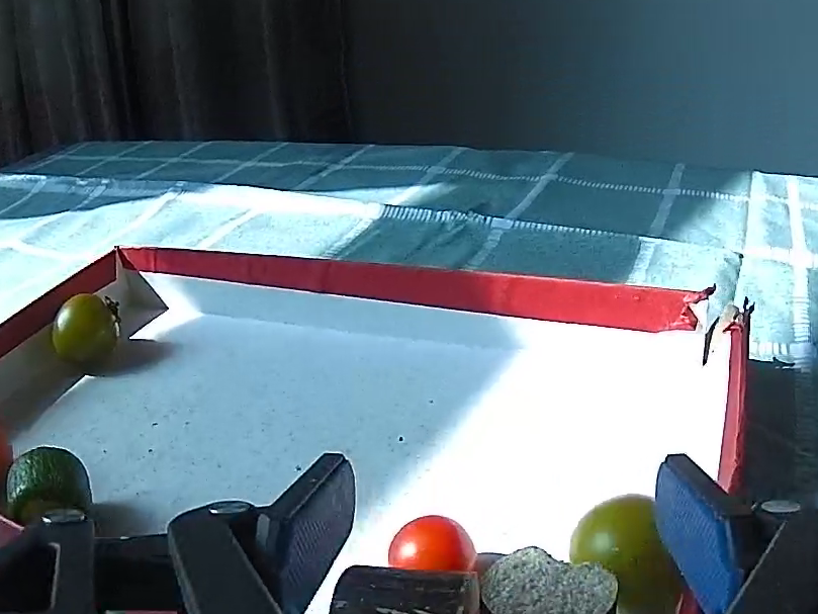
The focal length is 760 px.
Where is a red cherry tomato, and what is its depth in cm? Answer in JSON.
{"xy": [431, 544], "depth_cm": 20.6}
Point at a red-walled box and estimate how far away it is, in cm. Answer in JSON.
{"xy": [412, 284], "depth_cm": 34.0}
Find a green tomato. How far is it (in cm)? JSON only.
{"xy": [83, 328], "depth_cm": 32.0}
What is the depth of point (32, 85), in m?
0.878
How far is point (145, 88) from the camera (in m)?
1.041
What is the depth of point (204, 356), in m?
0.337
